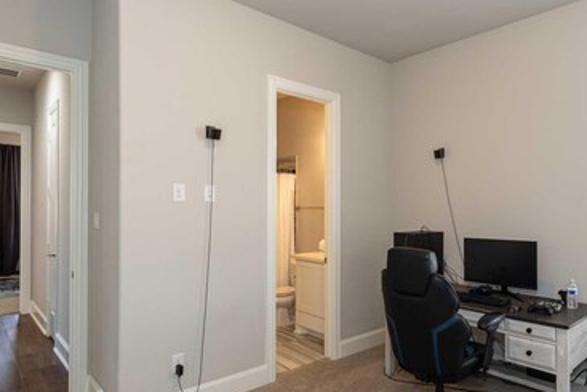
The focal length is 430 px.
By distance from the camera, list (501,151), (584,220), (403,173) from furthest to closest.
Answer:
(403,173) → (501,151) → (584,220)

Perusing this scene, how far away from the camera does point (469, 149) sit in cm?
338

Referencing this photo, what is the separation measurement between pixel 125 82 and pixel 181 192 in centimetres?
72

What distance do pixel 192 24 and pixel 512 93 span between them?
234cm

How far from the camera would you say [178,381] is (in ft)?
9.42

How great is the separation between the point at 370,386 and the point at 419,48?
290 centimetres

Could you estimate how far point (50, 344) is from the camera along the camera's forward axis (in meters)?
4.67

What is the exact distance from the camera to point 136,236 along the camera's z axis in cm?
275

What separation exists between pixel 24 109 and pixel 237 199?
393 cm

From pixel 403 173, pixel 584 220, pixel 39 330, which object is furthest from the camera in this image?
pixel 39 330

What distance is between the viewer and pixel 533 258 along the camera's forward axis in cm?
268

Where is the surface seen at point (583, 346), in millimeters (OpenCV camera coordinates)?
(1760, 916, 2283)

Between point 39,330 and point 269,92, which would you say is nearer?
point 269,92

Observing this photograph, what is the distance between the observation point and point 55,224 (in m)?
4.68

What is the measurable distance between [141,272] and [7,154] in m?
7.52

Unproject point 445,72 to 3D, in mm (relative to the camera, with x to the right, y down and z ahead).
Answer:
(1354, -1087, 3622)

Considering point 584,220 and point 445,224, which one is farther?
point 445,224

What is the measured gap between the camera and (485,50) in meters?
3.28

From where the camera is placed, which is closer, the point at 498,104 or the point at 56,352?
the point at 498,104

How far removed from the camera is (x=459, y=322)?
7.00ft

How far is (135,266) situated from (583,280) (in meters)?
2.88

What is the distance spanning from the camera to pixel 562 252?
8.87 ft

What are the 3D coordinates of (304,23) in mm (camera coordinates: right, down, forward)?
(122, -1357, 3463)
